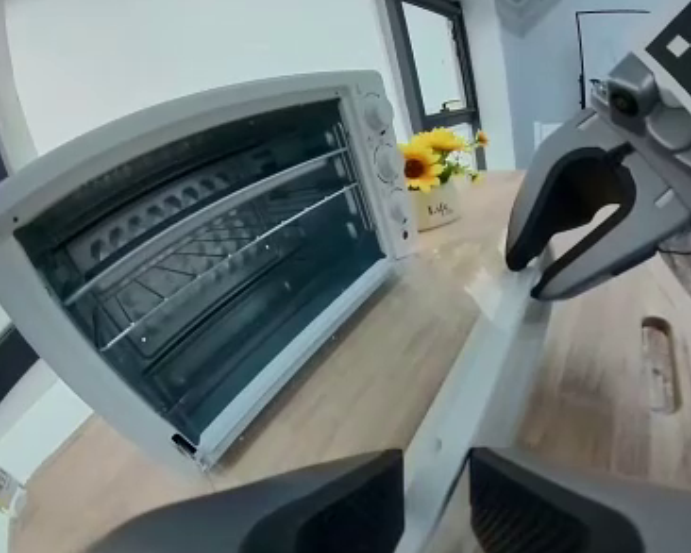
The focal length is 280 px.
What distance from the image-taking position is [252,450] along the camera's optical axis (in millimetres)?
236

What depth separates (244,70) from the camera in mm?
895

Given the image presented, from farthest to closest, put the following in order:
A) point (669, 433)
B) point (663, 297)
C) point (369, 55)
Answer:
point (369, 55) → point (663, 297) → point (669, 433)

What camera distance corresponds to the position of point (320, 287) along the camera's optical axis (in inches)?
16.66

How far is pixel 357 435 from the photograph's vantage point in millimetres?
211

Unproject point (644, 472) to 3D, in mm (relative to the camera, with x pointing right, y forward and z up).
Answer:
(172, 86, -120)

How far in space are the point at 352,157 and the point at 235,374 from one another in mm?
288

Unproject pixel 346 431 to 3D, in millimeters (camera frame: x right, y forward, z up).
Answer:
(-4, 218, -127)

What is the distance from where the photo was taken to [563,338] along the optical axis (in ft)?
0.663

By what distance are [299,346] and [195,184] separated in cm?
27.2

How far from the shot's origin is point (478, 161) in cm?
204.6

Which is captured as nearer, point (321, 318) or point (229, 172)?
point (321, 318)

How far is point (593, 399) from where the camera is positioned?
14.5 cm

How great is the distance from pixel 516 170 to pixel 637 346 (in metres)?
0.698

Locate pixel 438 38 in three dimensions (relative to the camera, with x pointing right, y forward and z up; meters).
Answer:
(0.504, 1.519, 1.574)

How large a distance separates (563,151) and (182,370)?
448 millimetres

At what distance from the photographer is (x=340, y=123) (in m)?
0.327

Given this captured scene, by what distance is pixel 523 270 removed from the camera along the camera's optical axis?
0.536 feet

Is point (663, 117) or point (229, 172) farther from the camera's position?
point (229, 172)

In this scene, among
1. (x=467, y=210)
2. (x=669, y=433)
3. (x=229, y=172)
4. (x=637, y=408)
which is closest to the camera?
(x=669, y=433)

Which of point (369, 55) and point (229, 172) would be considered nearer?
point (229, 172)

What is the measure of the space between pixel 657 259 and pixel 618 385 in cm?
23.1

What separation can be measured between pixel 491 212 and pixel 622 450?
0.474 meters
